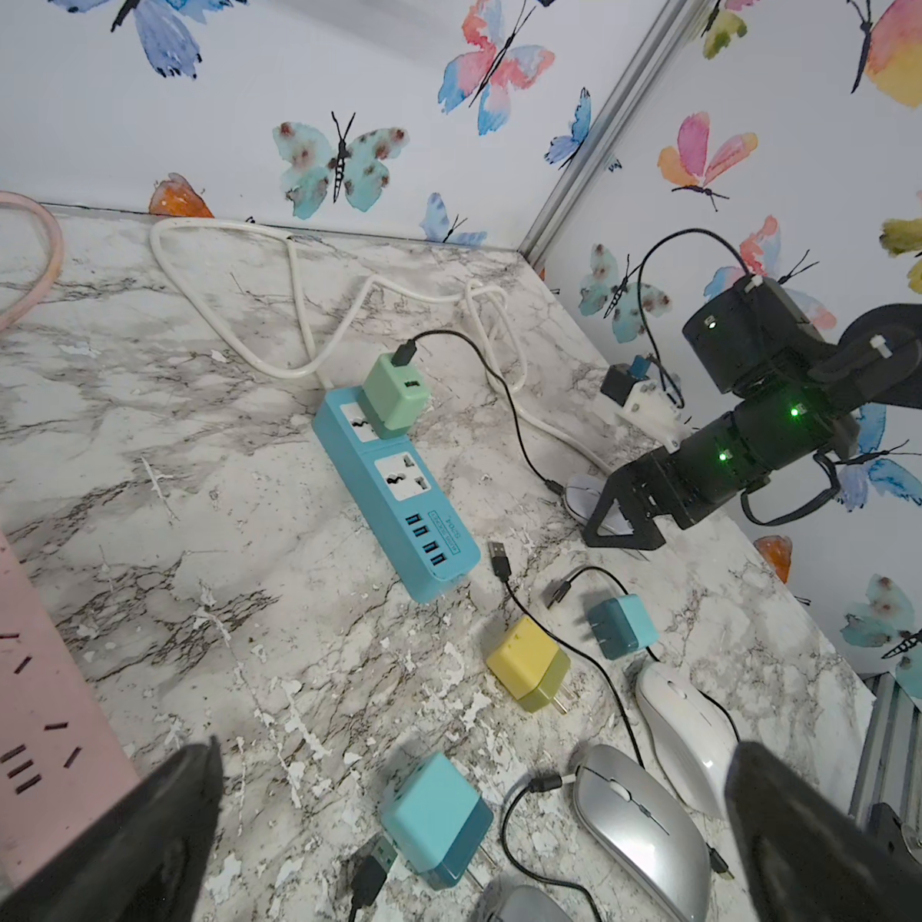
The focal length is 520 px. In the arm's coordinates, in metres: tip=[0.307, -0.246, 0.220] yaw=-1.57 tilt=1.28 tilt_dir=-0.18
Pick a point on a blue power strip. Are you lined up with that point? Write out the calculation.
Blue power strip: pixel (407, 510)
Where the gripper would land if it went straight down: (232, 897)
Offset right in the image ≈ 0.052 m
Offset up in the image ≈ 0.198 m
Image right, in the arm's axes = (cos(yaw), sin(yaw)) = (cos(-1.57), sin(-1.57)) = (0.001, -1.000)
Image up, in the arm's axes = (-sin(yaw), cos(yaw)) = (1.000, 0.001)
Move = offset right * image right + offset up * image up = 0.052 * (0.001, -1.000) + 0.198 * (1.000, 0.001) = (0.198, -0.052) m
Target = tip + move = (0.307, -0.246) + (0.198, -0.052) = (0.505, -0.298) m
Distance to move = sqrt(0.198^2 + (-0.052)^2) = 0.205 m
Lined up (within 0.02 m)? 0.205 >= 0.02, so no
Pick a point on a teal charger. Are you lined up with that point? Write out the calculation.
Teal charger: pixel (433, 811)
Where the gripper would land if it went straight down: (232, 897)
Offset right in the image ≈ 0.082 m
Offset up in the image ≈ 0.034 m
Image right, in the arm's axes = (cos(yaw), sin(yaw)) = (cos(-1.57), sin(-1.57)) = (0.001, -1.000)
Image up, in the arm's axes = (-sin(yaw), cos(yaw)) = (1.000, 0.001)
Move = offset right * image right + offset up * image up = 0.082 * (0.001, -1.000) + 0.034 * (1.000, 0.001) = (0.034, -0.082) m
Target = tip + move = (0.307, -0.246) + (0.034, -0.082) = (0.341, -0.328) m
Distance to move = sqrt(0.034^2 + (-0.082)^2) = 0.089 m
Lined up (within 0.02 m)? 0.089 >= 0.02, so no
